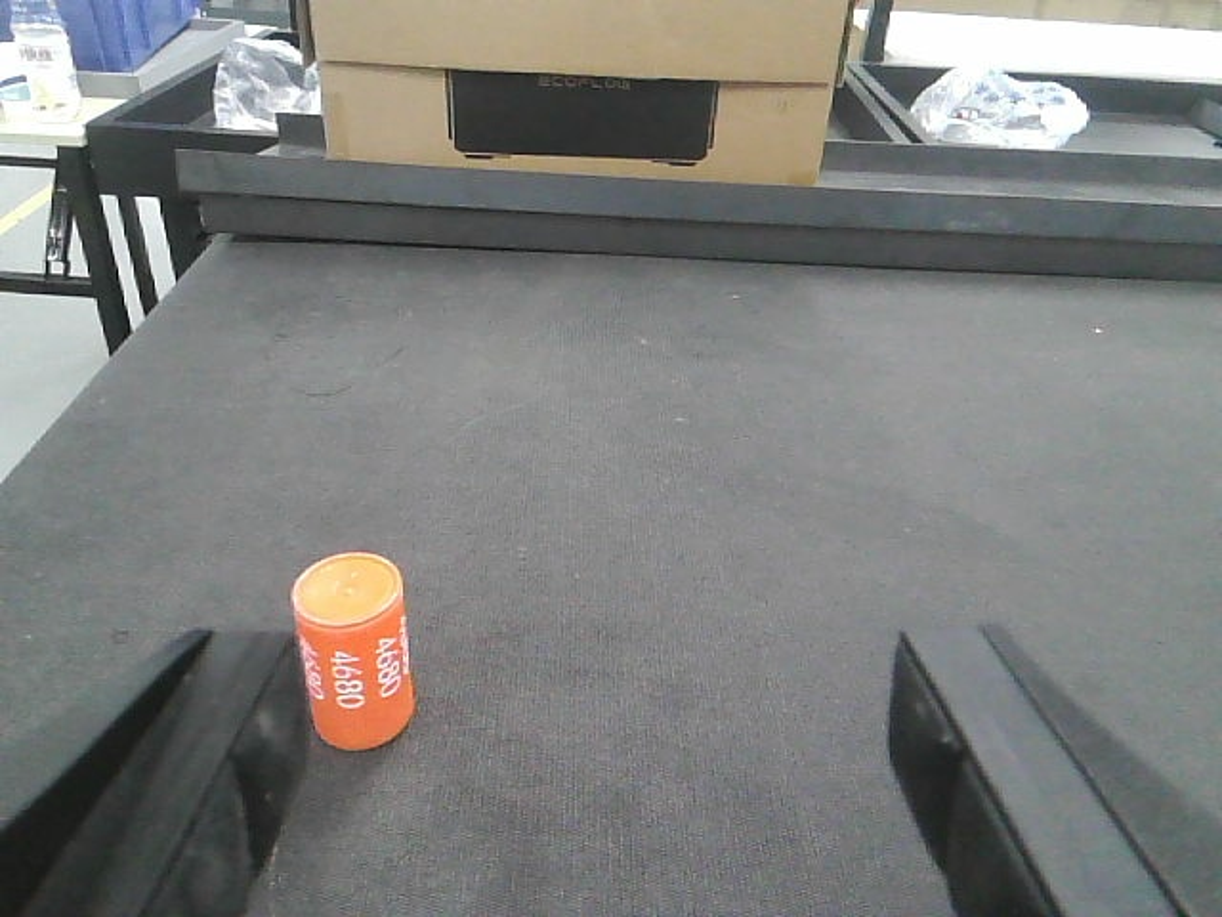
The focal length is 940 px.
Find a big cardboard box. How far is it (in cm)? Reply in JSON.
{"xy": [711, 90], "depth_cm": 83.7}
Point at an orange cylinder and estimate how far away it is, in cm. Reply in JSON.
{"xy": [350, 606], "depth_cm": 38.0}
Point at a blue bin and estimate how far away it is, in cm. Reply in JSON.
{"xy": [117, 37], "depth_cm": 133.1}
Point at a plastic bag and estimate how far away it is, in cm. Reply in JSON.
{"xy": [974, 106], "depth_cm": 150.8}
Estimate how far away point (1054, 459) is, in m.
0.639
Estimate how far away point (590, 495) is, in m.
0.580
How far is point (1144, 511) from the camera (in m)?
0.594
